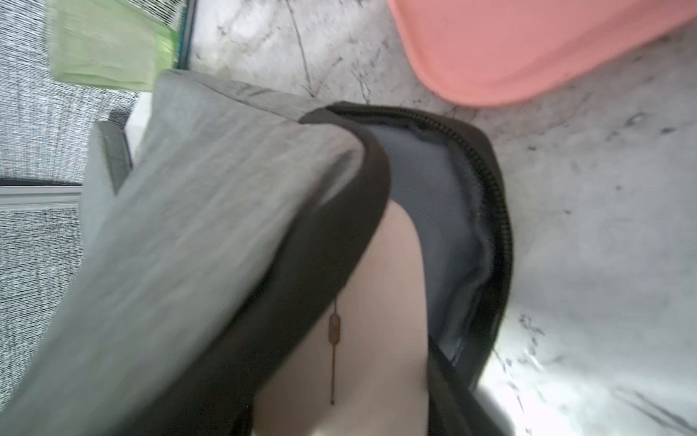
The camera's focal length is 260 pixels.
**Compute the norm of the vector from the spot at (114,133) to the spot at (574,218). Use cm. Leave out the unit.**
52.7

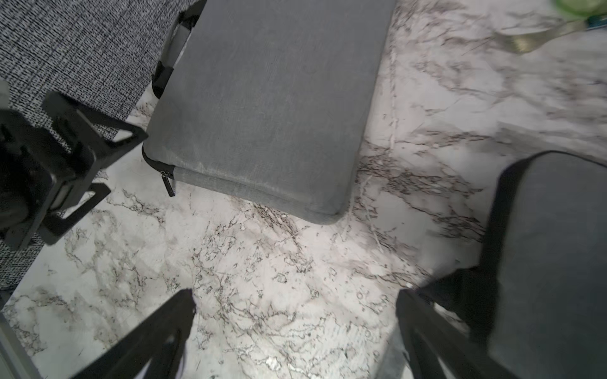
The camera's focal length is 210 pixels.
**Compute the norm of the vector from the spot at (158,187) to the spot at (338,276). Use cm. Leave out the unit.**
27.8

